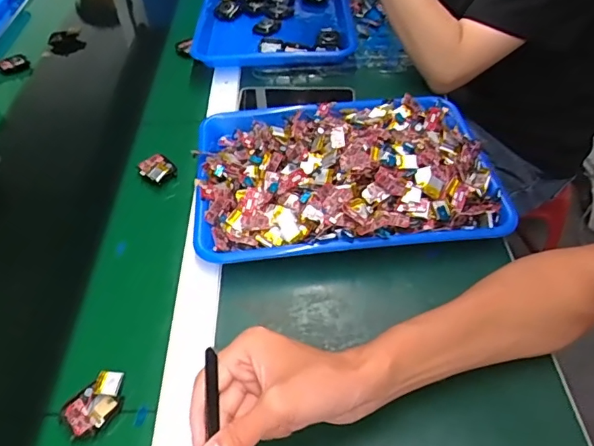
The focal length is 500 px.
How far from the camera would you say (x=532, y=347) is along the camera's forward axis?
16.20 inches

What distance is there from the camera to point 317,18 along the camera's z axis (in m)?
0.833

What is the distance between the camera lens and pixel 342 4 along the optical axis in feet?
2.807

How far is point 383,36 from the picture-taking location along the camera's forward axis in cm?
81.2

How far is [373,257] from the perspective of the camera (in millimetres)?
492

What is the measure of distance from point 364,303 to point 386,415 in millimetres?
112

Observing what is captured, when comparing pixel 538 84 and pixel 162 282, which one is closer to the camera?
pixel 162 282

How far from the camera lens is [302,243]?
49.8 centimetres

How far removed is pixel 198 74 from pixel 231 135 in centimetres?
18.8

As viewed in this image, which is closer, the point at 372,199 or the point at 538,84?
the point at 372,199

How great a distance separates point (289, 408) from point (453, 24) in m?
0.555

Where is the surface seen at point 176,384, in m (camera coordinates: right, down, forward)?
(-0.132, 0.177, 0.548)

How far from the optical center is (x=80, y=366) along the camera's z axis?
19.67 inches

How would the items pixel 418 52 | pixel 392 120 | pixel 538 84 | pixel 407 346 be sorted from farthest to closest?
pixel 538 84
pixel 418 52
pixel 392 120
pixel 407 346

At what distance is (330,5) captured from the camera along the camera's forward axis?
862 millimetres

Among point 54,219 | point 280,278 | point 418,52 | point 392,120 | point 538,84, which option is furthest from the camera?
point 54,219

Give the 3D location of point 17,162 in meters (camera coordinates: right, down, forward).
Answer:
(-0.987, -0.213, 1.761)

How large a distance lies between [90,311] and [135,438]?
0.552 feet

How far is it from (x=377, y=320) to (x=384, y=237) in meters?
0.081

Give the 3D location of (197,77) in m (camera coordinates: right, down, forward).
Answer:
(-0.155, -0.225, 0.771)

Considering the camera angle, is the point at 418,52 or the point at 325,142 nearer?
the point at 325,142

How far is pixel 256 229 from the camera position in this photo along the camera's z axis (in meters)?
0.509

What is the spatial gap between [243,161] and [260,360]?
28.4cm
